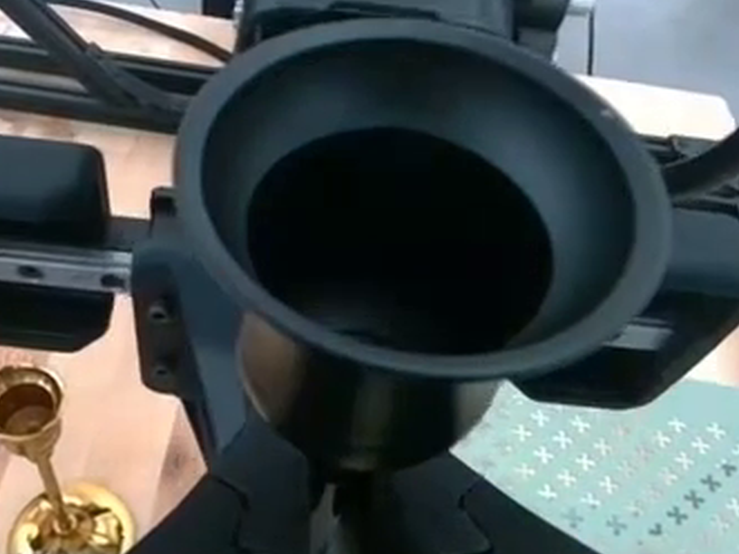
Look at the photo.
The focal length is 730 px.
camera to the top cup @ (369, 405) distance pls 6.4 centimeters
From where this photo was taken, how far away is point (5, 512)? 37.3 centimeters
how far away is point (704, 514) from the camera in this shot 29.1 centimeters
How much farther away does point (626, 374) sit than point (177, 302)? 3.0 centimeters
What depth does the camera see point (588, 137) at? 7.5 centimeters
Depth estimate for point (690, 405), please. 32.3 centimeters
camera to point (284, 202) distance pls 8.2 centimeters
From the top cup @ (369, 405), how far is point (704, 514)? 27.0 centimeters
